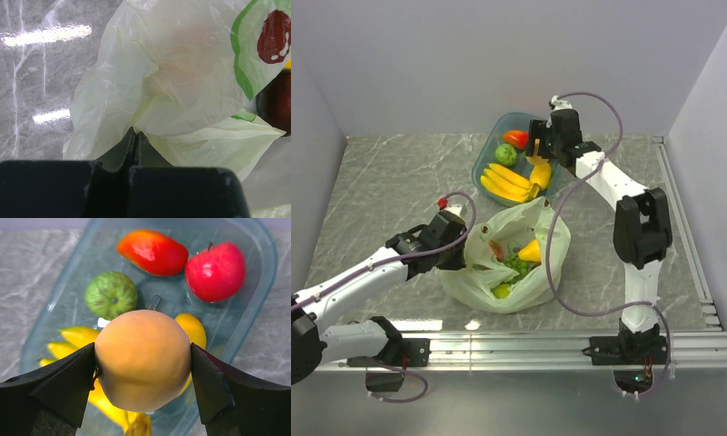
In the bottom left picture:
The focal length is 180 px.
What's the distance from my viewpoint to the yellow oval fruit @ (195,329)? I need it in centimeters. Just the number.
24.2

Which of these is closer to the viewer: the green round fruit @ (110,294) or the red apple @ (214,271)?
red apple

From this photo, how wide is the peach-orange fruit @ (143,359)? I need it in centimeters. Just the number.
6.4

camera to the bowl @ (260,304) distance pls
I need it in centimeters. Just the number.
20.1

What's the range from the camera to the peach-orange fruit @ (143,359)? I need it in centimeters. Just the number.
11.0

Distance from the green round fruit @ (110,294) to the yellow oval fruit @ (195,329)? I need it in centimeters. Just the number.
12.5

